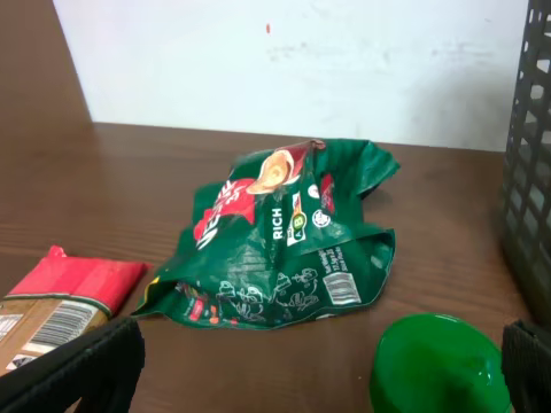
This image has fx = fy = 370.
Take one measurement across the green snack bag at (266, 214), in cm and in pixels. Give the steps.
Physical span: about 16.3 cm
Edge pixels: (266, 150), (266, 328)
Apparent span = 328 - 150 = 178 px
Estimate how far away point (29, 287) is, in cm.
30.1
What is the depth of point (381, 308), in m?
0.321
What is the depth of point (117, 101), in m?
0.669
